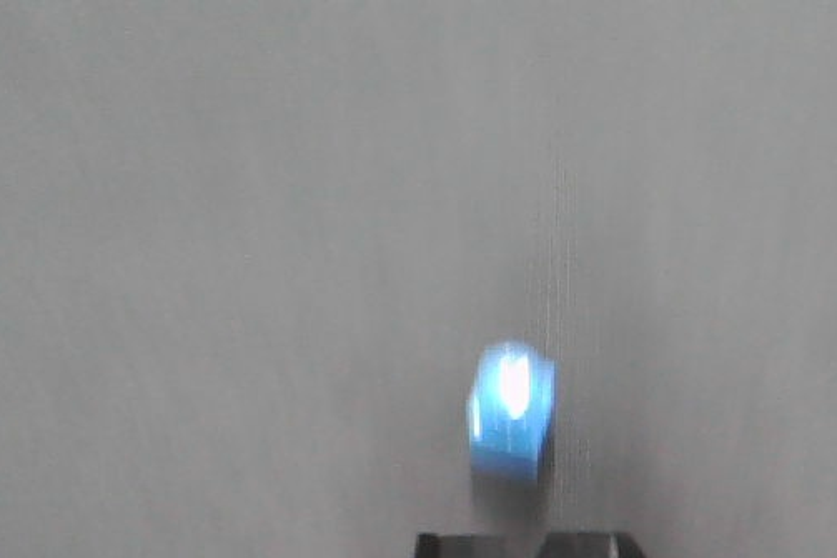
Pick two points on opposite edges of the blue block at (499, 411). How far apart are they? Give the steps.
True span ~ 3.4 cm
Edges: (467, 406), (551, 419)
Span in pixels = sqrt((551 - 467)**2 + (419 - 406)**2) = 85 px
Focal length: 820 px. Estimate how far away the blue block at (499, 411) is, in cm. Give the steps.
Distance = focal length * true span / span in pixels = 820 * 3.4 / 85 = 32.8 cm
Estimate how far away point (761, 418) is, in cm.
37.7
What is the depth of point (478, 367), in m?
0.383
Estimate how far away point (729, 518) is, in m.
0.357
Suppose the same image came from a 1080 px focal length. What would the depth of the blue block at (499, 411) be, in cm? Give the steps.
Distance = focal length * true span / span in pixels = 1080 * 3.4 / 85 = 43.2 cm
